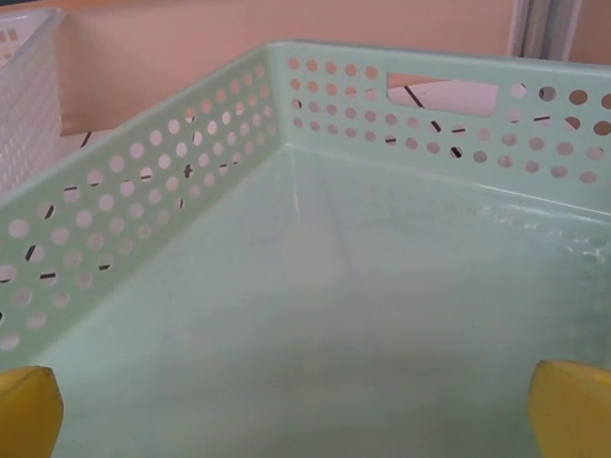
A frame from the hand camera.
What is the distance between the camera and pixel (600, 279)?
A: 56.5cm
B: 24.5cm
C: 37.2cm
B: 24.5cm
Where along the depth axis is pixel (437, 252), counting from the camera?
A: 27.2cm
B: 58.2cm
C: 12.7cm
A: 27.2cm
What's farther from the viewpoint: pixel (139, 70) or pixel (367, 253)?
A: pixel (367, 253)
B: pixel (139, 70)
B: pixel (139, 70)
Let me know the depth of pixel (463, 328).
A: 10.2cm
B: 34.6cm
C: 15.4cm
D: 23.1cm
D: 23.1cm
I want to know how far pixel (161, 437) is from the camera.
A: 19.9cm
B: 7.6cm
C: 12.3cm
A: 19.9cm
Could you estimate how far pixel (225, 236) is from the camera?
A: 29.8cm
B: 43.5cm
A: 29.8cm
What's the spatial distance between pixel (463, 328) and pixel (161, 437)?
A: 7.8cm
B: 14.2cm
B: 14.2cm
